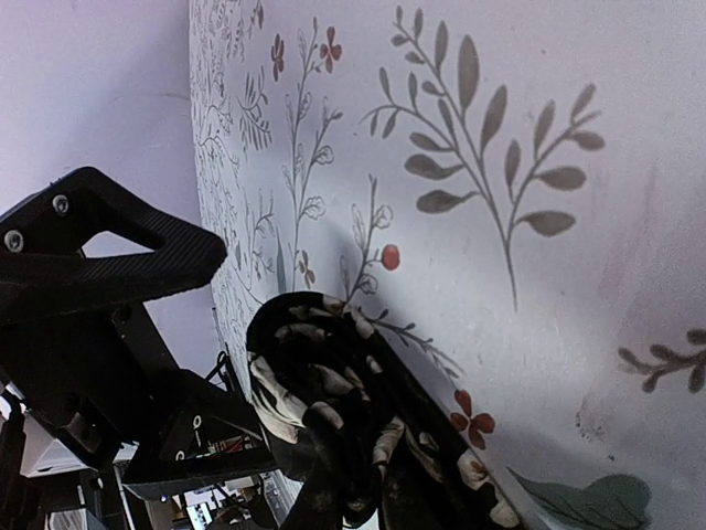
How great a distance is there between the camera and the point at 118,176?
48.2 centimetres

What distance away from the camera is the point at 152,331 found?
151 mm

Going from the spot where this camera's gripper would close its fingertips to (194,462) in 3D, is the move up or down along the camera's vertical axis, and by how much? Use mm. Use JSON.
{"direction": "down", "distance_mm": 26}

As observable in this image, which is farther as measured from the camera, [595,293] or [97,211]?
[97,211]

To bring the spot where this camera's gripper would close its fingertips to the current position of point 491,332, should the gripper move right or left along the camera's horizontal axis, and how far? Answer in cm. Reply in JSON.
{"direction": "right", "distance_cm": 2.1}

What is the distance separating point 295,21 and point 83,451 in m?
0.19

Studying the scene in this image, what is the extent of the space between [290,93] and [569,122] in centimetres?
10.0

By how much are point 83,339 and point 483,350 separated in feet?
0.45

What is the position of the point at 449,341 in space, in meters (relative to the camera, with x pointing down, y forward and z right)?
(0.015, 0.069, 0.018)

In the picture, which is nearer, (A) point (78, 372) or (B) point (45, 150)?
(A) point (78, 372)

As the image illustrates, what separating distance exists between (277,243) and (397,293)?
0.09 meters

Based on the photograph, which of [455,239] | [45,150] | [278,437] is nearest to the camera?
[455,239]

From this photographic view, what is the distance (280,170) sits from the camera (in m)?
0.14

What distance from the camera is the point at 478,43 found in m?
0.05

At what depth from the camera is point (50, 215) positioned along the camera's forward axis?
9.1 cm

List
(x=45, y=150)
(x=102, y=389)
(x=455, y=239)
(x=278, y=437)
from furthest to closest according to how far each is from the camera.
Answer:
(x=45, y=150) > (x=102, y=389) > (x=278, y=437) > (x=455, y=239)

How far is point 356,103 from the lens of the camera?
3.21 inches

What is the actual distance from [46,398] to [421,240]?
0.424ft

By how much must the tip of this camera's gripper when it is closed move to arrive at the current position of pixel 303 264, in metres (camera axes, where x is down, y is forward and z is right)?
(-0.051, 0.042, -0.020)

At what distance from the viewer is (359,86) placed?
80 millimetres

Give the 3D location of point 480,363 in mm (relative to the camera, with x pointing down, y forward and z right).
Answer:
(18, 62, 22)

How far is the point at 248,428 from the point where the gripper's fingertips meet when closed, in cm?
6.8

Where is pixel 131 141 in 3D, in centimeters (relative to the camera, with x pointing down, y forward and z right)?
(-17.8, 47.3, -33.1)

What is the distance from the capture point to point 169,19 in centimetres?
41.8

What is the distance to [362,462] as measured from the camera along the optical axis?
0.07 meters

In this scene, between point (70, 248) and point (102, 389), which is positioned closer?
point (70, 248)

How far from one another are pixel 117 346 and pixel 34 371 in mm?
46
